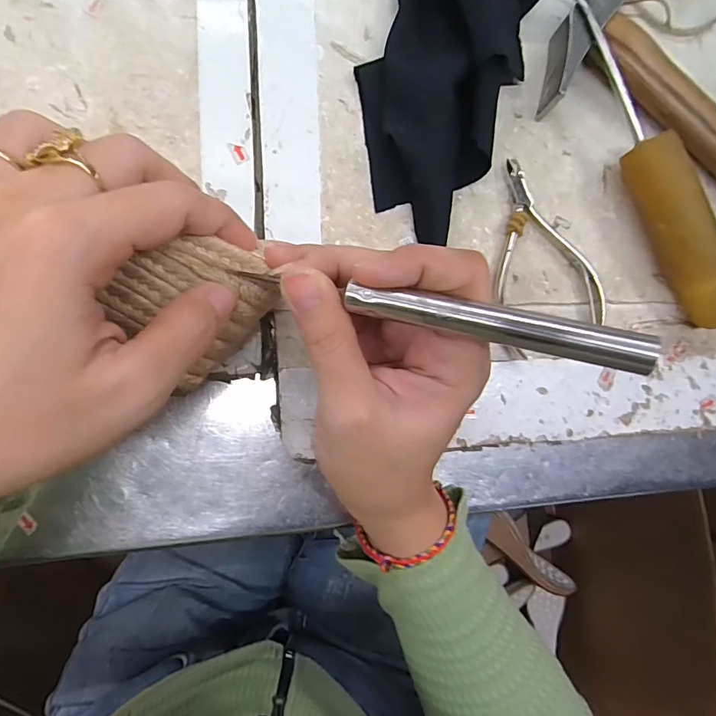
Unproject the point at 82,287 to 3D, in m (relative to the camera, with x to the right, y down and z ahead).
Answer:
(-0.077, -0.020, 0.132)

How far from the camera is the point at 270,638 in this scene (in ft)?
1.089

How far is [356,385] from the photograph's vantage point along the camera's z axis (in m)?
0.165

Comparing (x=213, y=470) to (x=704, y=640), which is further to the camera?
(x=704, y=640)

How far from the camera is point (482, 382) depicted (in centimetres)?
17.5

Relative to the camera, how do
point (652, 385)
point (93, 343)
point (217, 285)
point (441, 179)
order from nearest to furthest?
point (93, 343)
point (217, 285)
point (441, 179)
point (652, 385)

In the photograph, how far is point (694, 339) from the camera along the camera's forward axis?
0.847 feet

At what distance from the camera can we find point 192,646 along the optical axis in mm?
341

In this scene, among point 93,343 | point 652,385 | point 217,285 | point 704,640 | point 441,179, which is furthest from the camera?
point 704,640

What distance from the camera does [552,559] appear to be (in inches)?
42.90

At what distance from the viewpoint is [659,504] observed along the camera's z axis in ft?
2.577

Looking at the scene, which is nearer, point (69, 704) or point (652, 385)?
point (652, 385)

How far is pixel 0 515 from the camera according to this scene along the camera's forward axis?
176 millimetres

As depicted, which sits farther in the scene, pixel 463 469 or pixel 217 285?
pixel 463 469

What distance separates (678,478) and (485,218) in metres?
0.192

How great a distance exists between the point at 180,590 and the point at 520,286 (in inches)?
13.16

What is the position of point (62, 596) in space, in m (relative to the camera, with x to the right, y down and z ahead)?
(-0.360, 0.290, 0.571)

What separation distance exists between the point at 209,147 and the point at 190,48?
0.047 metres

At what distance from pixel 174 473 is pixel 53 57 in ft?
0.668

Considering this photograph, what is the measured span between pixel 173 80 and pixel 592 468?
30.0cm

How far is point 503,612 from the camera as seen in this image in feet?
0.737

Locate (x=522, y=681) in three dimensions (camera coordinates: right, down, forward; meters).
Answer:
(0.080, 0.156, 0.220)

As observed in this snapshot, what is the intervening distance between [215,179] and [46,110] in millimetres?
79
